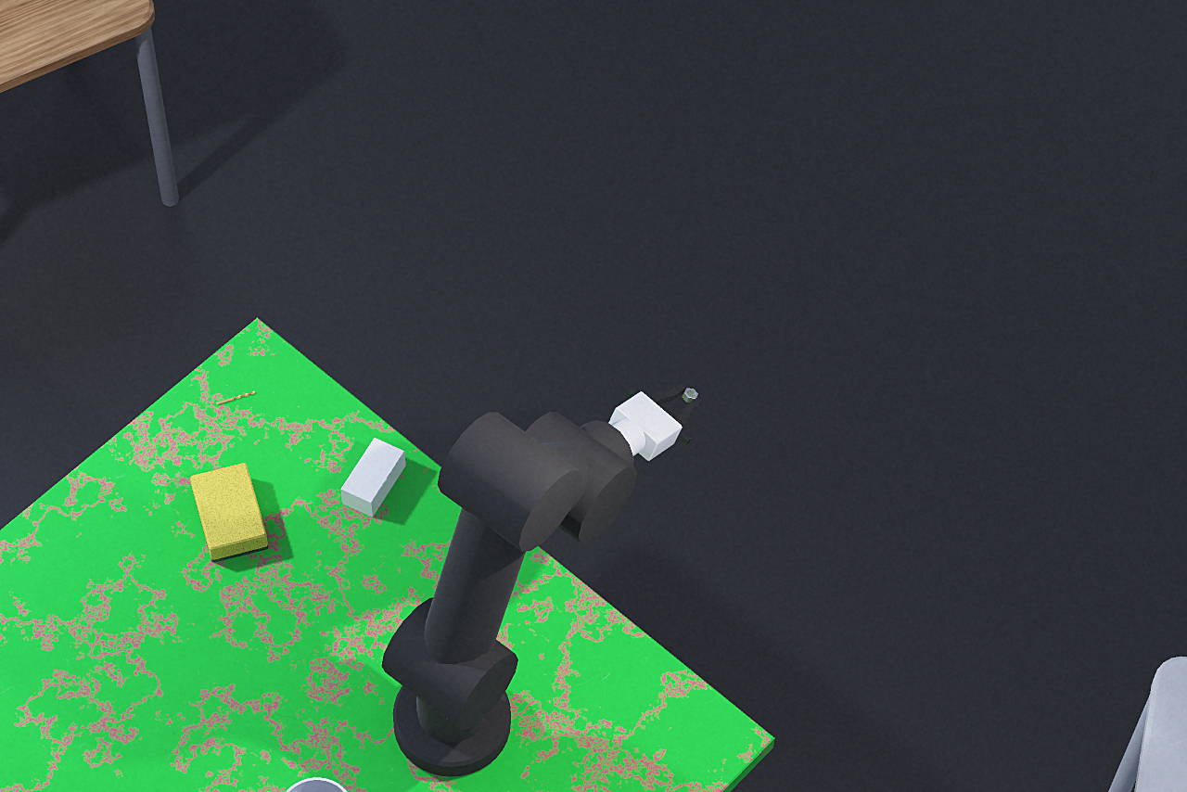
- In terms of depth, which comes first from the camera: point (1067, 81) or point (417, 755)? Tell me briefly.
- I'd say point (417, 755).
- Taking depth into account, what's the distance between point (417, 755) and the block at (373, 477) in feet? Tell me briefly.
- roughly 1.3 feet
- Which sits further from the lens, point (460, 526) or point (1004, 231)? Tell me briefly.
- Point (1004, 231) is deeper.
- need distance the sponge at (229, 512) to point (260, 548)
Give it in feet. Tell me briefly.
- roughly 0.2 feet
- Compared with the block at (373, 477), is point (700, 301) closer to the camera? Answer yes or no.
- No
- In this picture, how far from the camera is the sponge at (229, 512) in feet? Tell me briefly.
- The camera is 11.3 feet from the sponge at (229, 512).
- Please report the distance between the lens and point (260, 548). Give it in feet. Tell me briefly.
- 11.3 feet from the camera.
